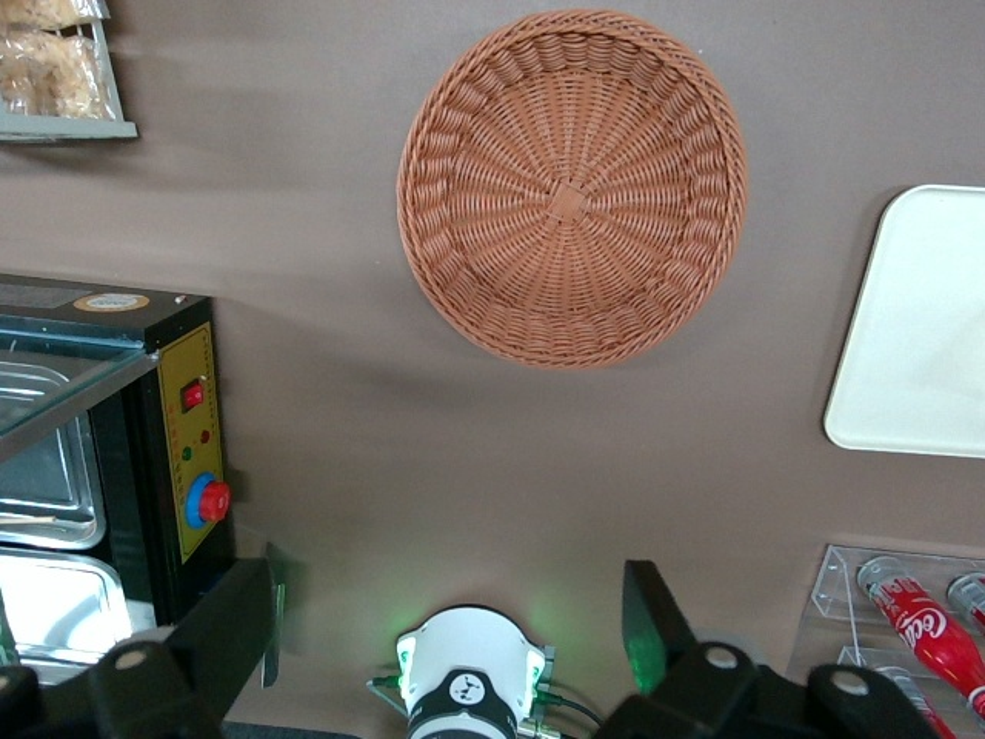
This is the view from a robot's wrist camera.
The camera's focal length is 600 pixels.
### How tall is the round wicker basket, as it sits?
2.3 inches

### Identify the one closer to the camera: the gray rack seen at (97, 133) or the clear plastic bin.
the gray rack

